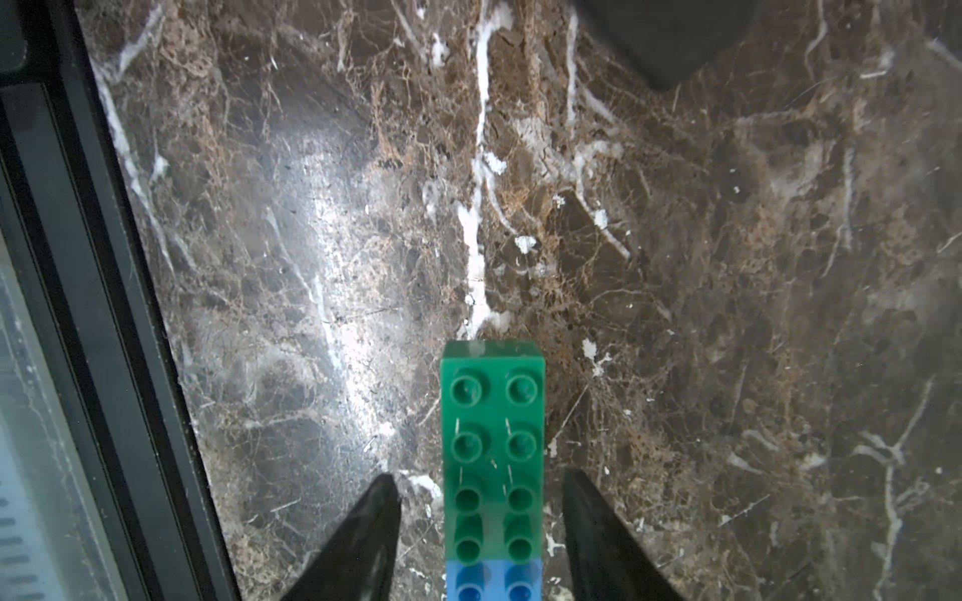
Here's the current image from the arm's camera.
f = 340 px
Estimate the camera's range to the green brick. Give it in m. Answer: 0.099 meters
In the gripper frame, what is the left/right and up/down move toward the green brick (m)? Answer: 0.003 meters to the right, 0.026 meters up
